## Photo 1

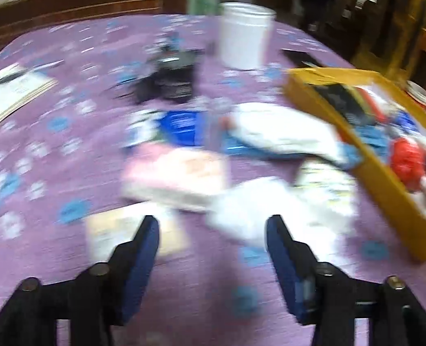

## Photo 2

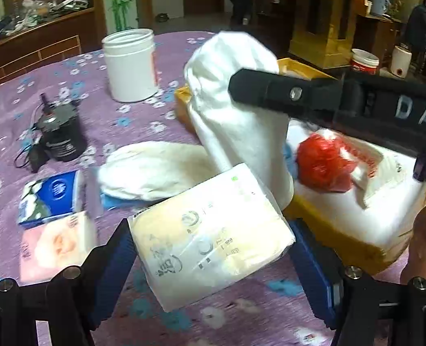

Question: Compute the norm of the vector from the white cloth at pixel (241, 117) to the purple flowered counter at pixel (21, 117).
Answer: 451 millimeters

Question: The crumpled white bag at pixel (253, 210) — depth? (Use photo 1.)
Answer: 169 millimeters

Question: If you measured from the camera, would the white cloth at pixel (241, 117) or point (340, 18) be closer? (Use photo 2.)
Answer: The white cloth at pixel (241, 117)

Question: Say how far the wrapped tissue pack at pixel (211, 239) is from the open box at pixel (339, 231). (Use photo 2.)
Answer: 118 millimeters

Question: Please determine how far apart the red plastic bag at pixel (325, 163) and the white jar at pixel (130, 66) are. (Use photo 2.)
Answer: 303 millimeters

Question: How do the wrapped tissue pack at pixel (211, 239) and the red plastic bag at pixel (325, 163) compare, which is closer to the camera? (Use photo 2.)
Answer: The wrapped tissue pack

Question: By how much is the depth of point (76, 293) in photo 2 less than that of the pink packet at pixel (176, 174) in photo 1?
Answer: 122 millimeters

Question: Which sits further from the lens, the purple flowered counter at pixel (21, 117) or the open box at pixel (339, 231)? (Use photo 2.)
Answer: The purple flowered counter

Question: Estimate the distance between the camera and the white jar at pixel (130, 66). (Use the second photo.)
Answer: 342 millimeters

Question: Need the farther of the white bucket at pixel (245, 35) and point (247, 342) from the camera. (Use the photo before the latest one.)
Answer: The white bucket at pixel (245, 35)

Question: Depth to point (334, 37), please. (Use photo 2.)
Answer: 1757 millimeters

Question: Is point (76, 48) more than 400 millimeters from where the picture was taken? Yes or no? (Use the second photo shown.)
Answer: Yes

